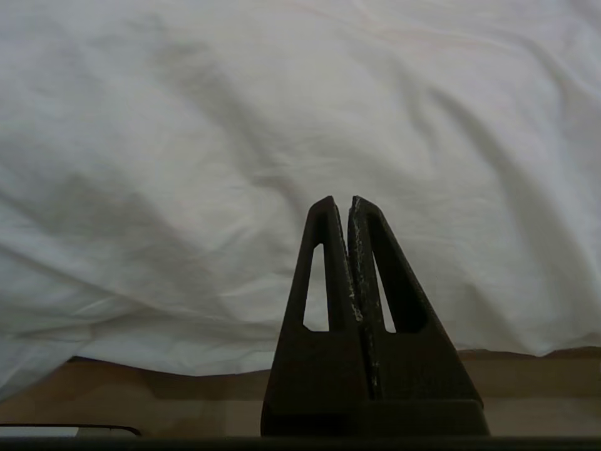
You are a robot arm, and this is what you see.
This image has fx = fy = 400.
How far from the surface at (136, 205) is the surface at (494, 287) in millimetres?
267
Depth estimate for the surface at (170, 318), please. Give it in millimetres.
427
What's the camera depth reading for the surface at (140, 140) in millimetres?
284
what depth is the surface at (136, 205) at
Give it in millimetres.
288
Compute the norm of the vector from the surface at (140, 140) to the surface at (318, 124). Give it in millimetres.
124
